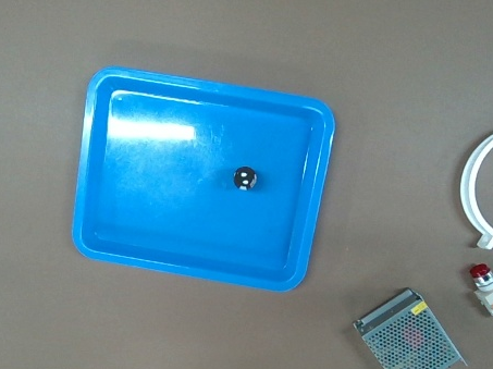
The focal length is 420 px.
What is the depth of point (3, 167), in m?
0.612
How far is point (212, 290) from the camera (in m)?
0.629
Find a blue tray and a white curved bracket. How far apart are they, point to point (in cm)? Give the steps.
Blue tray: pixel (168, 139), depth ≈ 59.5 cm
White curved bracket: pixel (467, 188), depth ≈ 57.3 cm
Difference in the image plane ≈ 41.8 cm
Depth difference = 59.5 - 57.3 = 2.2 cm
Straight-line distance = √(difference in the image plane² + depth difference²) = √(41.8² + 2.2²) = 41.9 cm
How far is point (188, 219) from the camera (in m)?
0.612
